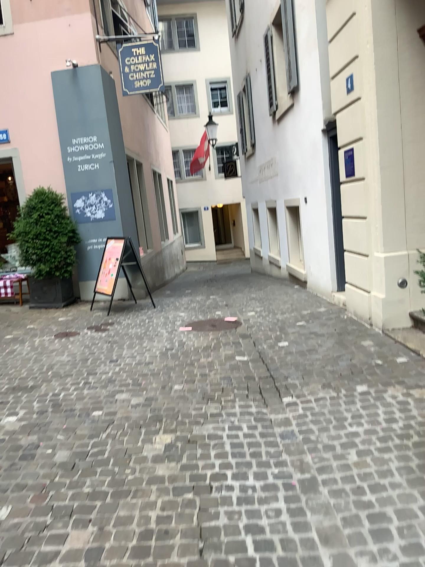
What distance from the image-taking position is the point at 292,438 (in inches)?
115

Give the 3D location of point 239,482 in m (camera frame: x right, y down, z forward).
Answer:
(0.15, 1.09, 2.50)

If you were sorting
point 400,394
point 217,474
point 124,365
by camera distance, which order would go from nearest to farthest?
point 217,474 → point 400,394 → point 124,365

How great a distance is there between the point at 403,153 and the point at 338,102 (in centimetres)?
94

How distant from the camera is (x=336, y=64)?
476 cm

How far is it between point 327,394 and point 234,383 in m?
0.76

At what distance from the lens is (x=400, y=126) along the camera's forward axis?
14.0ft

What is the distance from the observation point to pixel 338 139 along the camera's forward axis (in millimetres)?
4910

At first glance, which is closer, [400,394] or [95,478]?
[95,478]

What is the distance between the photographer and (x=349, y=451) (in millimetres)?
2691

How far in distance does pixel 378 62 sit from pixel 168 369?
3.32 m

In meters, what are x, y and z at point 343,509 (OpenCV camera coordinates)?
(0.62, 1.10, 2.24)

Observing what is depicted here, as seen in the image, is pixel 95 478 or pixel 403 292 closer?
pixel 95 478

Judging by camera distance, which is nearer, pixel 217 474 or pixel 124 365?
pixel 217 474

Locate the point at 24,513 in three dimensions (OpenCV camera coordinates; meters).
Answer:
(-0.93, 1.17, 2.34)

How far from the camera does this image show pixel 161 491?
245cm

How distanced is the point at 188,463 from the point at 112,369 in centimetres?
178

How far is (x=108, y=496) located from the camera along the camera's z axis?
7.99 ft

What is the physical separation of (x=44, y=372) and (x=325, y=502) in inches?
114

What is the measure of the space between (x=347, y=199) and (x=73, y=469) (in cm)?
372

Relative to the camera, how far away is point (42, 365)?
450 centimetres

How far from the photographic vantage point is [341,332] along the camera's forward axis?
4805 mm

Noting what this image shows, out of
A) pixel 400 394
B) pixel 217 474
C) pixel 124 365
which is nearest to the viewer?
pixel 217 474
